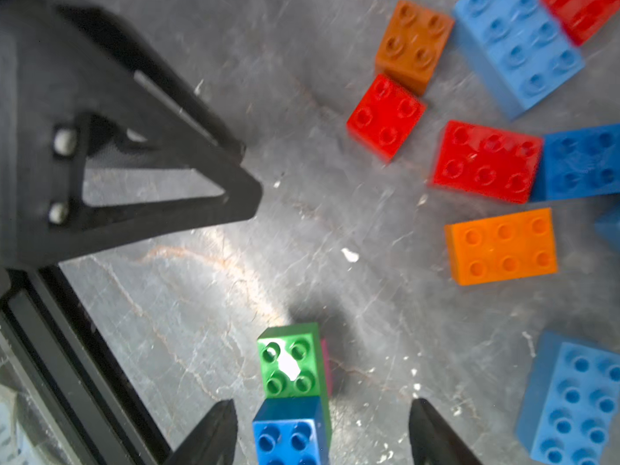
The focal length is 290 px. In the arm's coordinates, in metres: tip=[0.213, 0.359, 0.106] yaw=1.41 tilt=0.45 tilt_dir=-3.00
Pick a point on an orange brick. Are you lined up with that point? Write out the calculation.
Orange brick: at (499, 249)
Going straight down, the gripper lands at: (344, 325)
Error right in the picture ≈ 0.083 m
Error up in the picture ≈ 0.048 m
Picture right, in the arm's axes = (cos(yaw), sin(yaw)) = (cos(1.41), sin(1.41)) = (0.160, 0.987)
Picture up, in the arm's axes = (-sin(yaw), cos(yaw)) = (-0.987, 0.160)
Move = error right · picture right + error up · picture up = 0.083 · (0.160, 0.987) + 0.048 · (-0.987, 0.160) = (-0.034, 0.090) m
New position = tip + move = (0.213, 0.359) + (-0.034, 0.090) = (0.179, 0.449) m
Distance to move = √((-0.034)² + 0.090²) = 0.096 m
Lined up (within 0.02 m)? 0.096 ≥ 0.02, so no
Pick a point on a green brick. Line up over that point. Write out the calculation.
Green brick: at (287, 345)
Going straight down, the gripper lands at: (344, 325)
Error right in the picture ≈ -0.027 m
Error up in the picture ≈ 0.001 m
Picture right, in the arm's axes = (cos(yaw), sin(yaw)) = (cos(1.41), sin(1.41)) = (0.160, 0.987)
Picture up, in the arm's axes = (-sin(yaw), cos(yaw)) = (-0.987, 0.160)
Move = error right · picture right + error up · picture up = -0.027 · (0.160, 0.987) + 0.001 · (-0.987, 0.160) = (-0.005, -0.026) m
New position = tip + move = (0.213, 0.359) + (-0.005, -0.026) = (0.208, 0.333) m
Distance to move = √((-0.005)² + (-0.026)²) = 0.026 m
Lined up before the move (within 0.02 m)? 0.026 ≥ 0.02, so no
